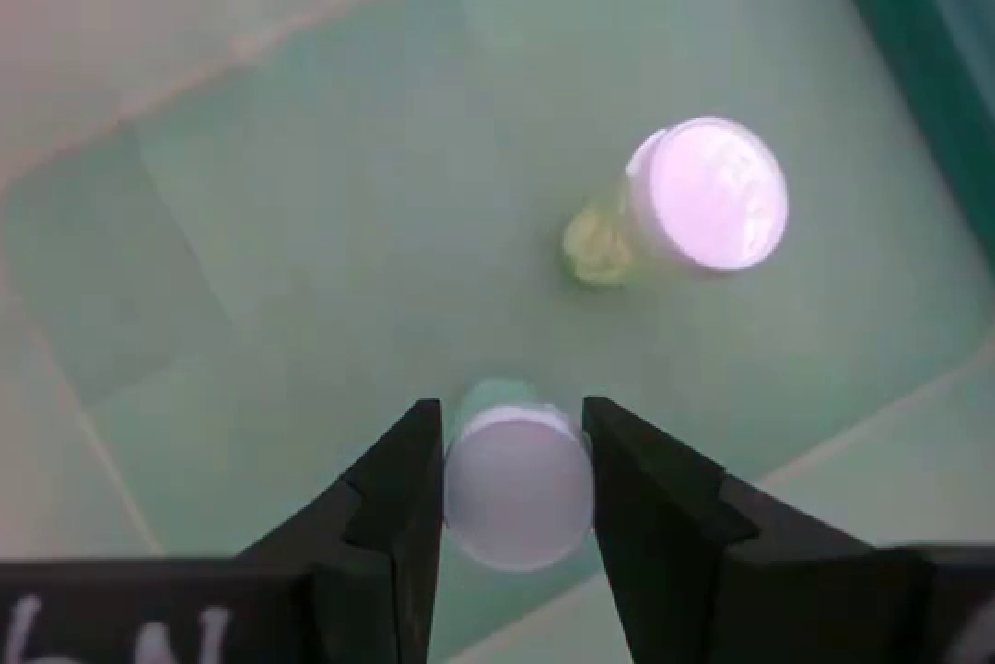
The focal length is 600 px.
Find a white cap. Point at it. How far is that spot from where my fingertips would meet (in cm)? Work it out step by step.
Where the fingertips would meet: pixel (523, 432), depth: about 10.9 cm
White cap: pixel (704, 166), depth: about 8.9 cm
Forward = object depth - fingertip depth = 8.9 - 10.9 = -2.0 cm
Right of the fingertips: about 2.5 cm
Down from the fingertips: about -4.3 cm
Total distance = sqrt(forward^2 + right^2 + down^2) = sqrt((-2.0)^2 + 2.5^2 + (-4.3)^2) = 5.4 cm
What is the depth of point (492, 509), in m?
0.092
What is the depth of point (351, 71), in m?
0.150
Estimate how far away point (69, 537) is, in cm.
14.7
